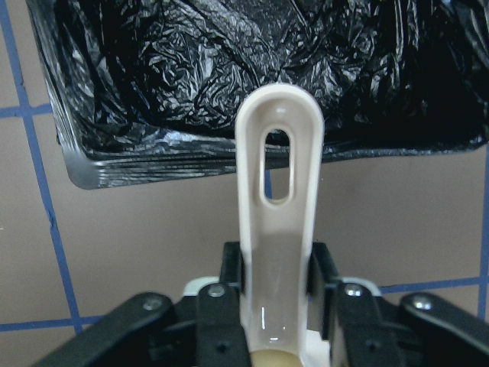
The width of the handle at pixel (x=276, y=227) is 0.030 m.
